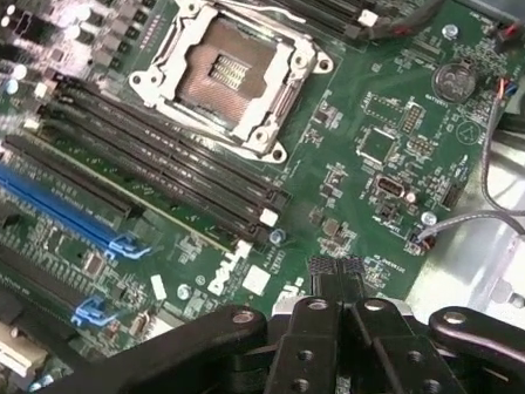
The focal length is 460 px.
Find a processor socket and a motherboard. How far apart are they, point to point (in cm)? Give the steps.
Processor socket: pixel (229, 70), depth ≈ 26.1 cm
Motherboard: pixel (184, 124), depth ≈ 26.0 cm
Gap in the image plane ≈ 3.9 cm
Depth gap = 26.1 − 26.0 = 0.1 cm
Straight-line distance = √(gap in the image plane² + depth gap²) = √(3.9² + 0.1²) = 3.9 cm
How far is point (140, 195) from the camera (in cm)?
26.1
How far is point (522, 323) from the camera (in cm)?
16.3
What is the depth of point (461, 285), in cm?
25.3
